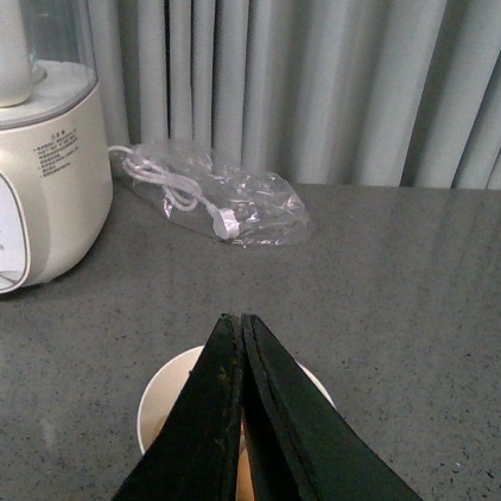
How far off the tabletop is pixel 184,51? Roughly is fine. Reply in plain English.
It's 17 cm up.
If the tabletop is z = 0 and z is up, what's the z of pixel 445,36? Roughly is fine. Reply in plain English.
It's 19 cm up.
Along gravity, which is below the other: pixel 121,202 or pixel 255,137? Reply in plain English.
It's pixel 121,202.
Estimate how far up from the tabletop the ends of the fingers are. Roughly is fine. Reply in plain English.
The tips are 22 cm up.
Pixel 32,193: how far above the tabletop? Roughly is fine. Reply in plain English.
It's 12 cm up.
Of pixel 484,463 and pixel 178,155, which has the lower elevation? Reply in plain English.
It's pixel 484,463.
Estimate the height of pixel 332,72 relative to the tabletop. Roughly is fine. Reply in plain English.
It's 15 cm up.
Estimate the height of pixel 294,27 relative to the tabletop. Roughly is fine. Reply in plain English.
It's 20 cm up.
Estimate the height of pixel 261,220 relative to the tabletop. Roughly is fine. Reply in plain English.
Its height is 3 cm.
